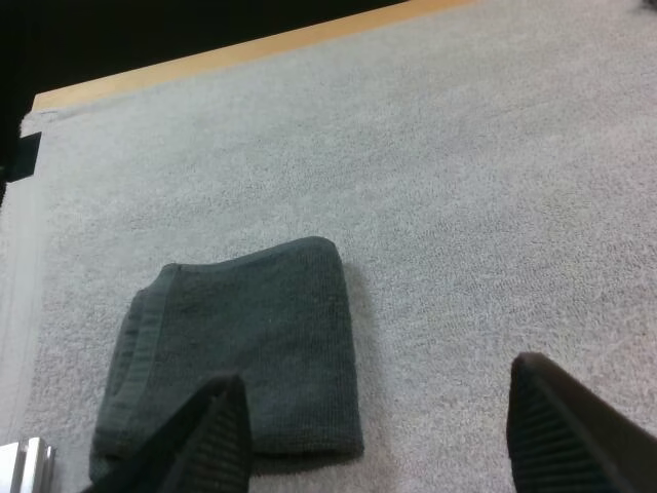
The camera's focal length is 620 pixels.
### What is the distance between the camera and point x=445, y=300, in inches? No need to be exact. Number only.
13

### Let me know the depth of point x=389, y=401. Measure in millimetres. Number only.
287

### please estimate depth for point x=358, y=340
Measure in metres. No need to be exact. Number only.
0.32

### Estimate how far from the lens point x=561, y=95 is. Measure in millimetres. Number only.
431

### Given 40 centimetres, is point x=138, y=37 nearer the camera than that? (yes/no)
no

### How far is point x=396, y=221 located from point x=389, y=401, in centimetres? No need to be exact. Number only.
12

